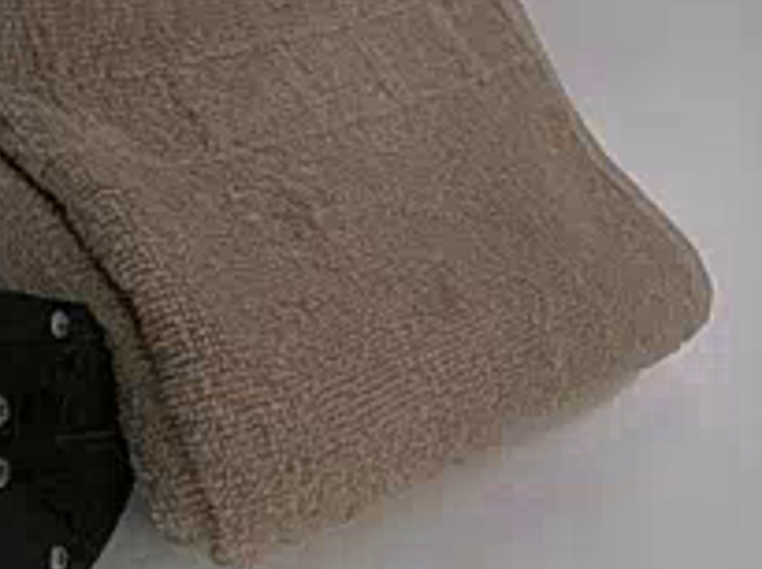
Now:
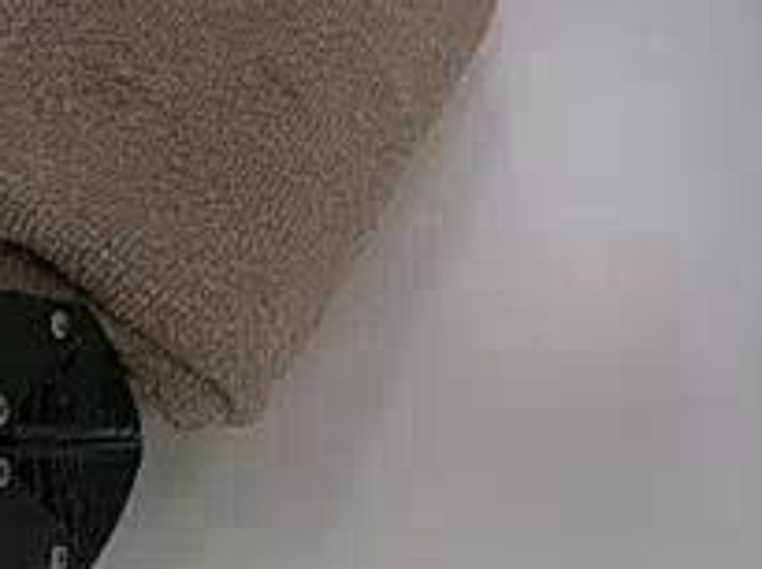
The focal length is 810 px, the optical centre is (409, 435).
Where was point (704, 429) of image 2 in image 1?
out of view
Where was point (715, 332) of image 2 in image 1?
out of view
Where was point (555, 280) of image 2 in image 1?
[718, 418]
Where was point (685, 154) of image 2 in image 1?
out of view
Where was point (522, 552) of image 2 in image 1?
out of view
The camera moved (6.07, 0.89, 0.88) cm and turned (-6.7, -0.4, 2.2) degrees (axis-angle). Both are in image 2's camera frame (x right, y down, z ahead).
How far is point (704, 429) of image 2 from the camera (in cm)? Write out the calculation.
Same point in image 1: out of view, so can't triangulate
Estimated depth ≈ 28.0 cm
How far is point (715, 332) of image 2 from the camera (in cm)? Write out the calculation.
Same point in image 1: out of view, so can't triangulate
Estimated depth ≈ 29.3 cm
